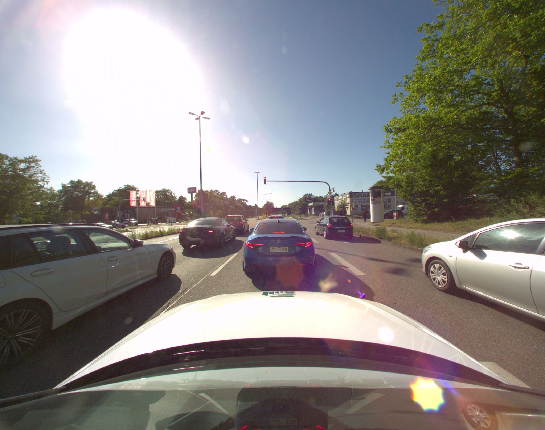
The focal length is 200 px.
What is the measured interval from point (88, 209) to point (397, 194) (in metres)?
100

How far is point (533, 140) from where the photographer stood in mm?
10256

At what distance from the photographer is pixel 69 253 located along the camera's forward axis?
383 centimetres

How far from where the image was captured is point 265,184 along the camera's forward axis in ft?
80.8

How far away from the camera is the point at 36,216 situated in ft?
249

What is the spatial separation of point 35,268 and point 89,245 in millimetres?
701

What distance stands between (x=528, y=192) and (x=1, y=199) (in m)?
39.3

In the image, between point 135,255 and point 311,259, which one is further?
point 311,259

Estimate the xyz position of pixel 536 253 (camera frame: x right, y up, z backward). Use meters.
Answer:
(3.30, -0.50, -2.59)

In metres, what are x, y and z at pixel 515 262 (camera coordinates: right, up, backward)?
(3.22, -0.65, -2.74)

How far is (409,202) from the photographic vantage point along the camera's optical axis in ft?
54.3

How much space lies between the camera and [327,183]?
24746 mm

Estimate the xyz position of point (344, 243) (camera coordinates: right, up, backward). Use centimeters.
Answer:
(352, -153, -1053)

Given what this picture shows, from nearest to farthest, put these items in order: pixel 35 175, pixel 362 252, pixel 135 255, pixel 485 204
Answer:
pixel 135 255 → pixel 362 252 → pixel 485 204 → pixel 35 175

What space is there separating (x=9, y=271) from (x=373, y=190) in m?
24.5

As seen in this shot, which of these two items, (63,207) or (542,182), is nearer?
(542,182)

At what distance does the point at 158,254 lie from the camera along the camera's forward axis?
15.3ft

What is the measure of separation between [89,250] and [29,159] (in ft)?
98.4

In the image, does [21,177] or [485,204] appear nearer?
[485,204]

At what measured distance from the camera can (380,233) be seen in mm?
10867

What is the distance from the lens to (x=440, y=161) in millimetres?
13755

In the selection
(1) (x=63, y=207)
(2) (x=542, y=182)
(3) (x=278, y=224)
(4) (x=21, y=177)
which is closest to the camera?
(3) (x=278, y=224)

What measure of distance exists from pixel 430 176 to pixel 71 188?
10473cm
